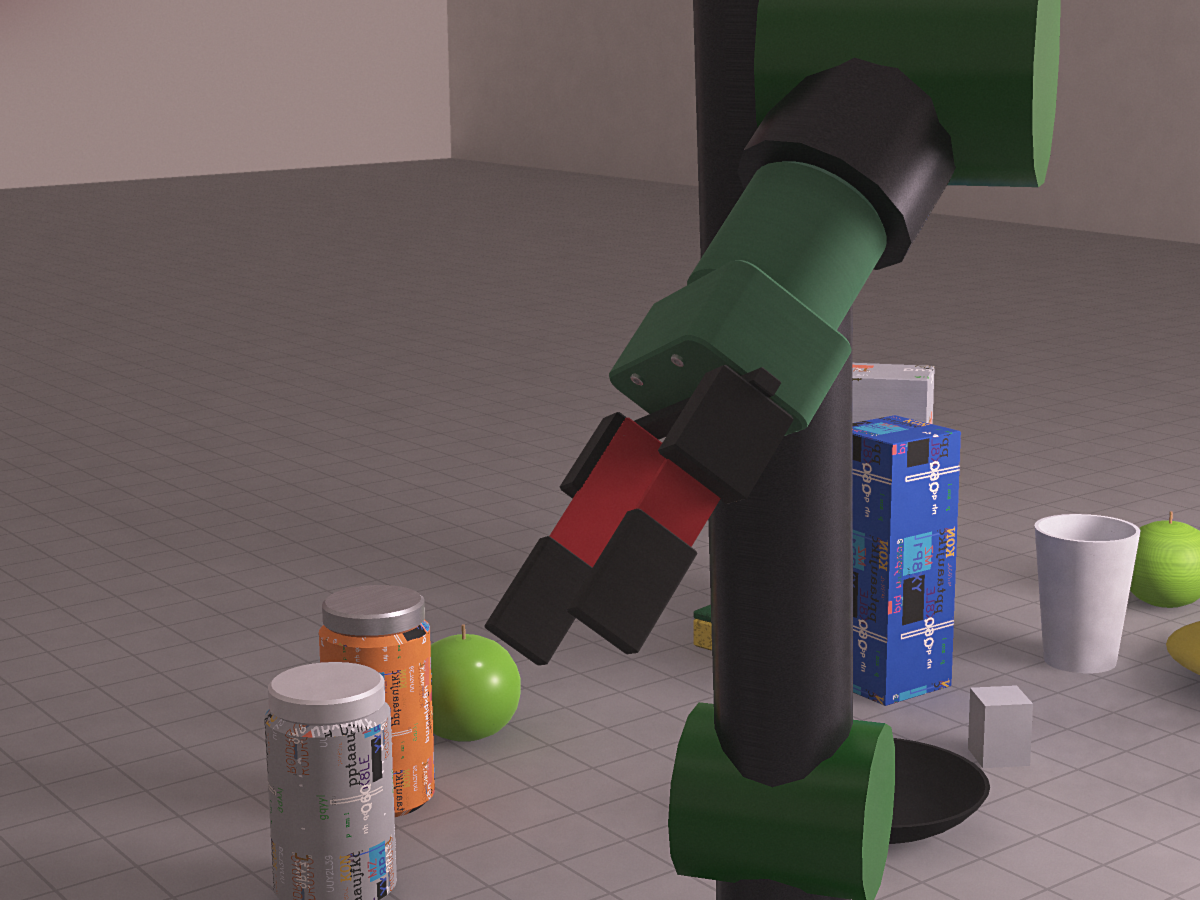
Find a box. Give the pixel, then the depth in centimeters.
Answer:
[903,557], 137.1 centimeters

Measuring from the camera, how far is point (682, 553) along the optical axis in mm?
576

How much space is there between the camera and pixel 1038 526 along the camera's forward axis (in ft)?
4.789

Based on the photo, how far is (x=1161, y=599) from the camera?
1583 mm

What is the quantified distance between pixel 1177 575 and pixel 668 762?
1.722 feet

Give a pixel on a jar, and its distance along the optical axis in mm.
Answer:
(330,783), 1056 mm

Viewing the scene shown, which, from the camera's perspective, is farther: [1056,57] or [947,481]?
[947,481]

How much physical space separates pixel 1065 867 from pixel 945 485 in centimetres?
33.7

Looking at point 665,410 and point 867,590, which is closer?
point 665,410

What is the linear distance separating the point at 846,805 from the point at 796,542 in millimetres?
133

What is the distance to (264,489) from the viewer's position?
6.621ft

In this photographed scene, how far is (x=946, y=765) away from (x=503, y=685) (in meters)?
0.306

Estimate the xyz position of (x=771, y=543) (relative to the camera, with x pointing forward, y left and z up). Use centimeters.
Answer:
(86.9, -7.9, -4.3)

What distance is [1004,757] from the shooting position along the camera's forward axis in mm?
1278

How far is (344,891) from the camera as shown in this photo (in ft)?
3.518

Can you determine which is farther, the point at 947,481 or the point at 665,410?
the point at 947,481

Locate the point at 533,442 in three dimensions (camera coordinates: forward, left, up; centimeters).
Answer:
(221.9, 7.8, 0.9)

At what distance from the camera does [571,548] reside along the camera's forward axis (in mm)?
649

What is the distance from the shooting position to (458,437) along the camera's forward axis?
2.247m
